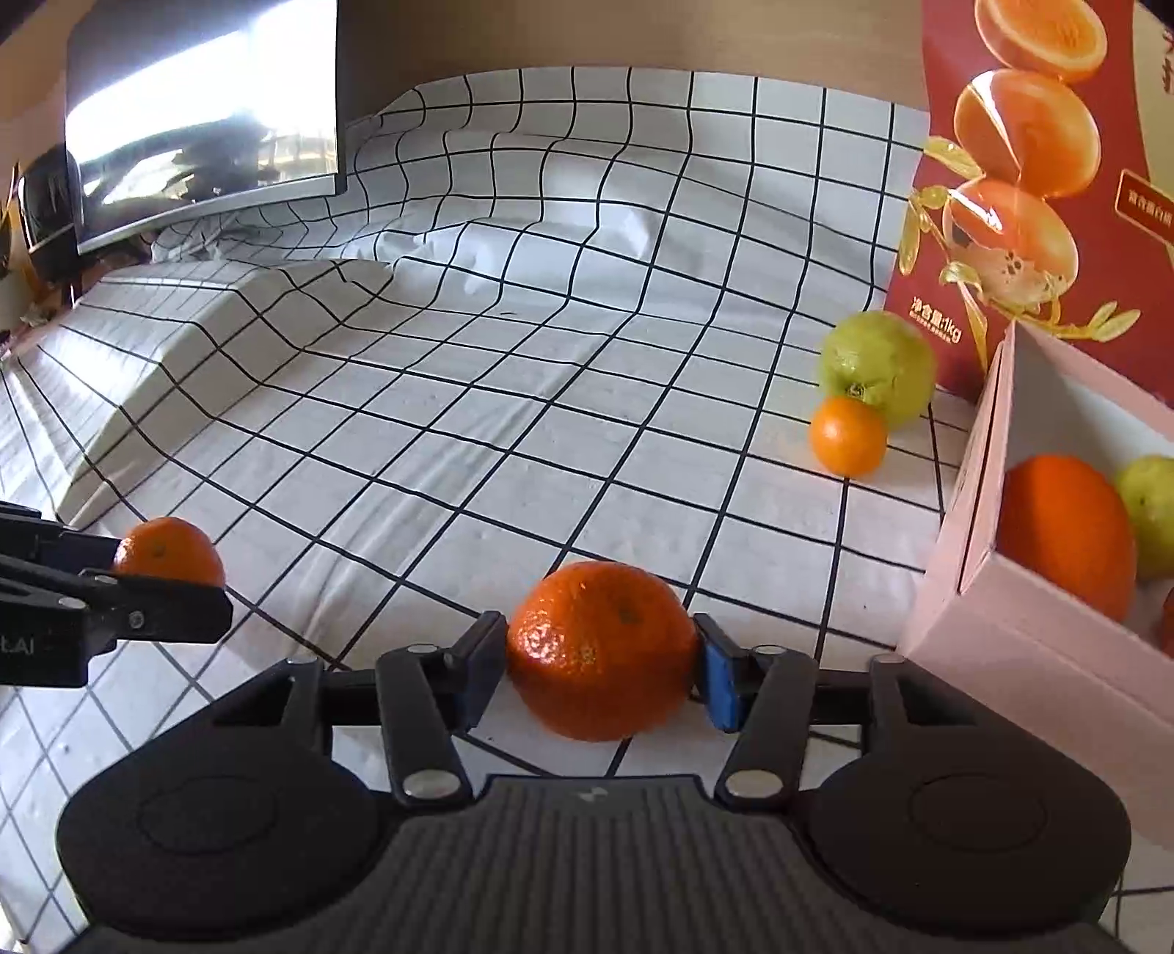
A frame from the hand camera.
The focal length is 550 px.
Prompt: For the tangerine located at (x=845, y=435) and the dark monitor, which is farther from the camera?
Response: The dark monitor.

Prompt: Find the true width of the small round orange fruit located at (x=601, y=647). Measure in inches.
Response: 1.6 inches.

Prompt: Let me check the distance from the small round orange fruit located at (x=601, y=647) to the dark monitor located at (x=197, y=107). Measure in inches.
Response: 22.6 inches.

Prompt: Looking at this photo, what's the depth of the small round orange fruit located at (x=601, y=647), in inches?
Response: 4.3 inches.

